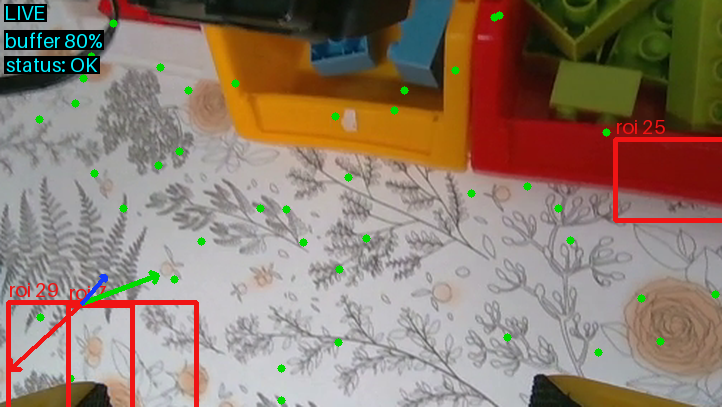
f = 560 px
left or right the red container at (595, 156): right
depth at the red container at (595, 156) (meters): 0.214
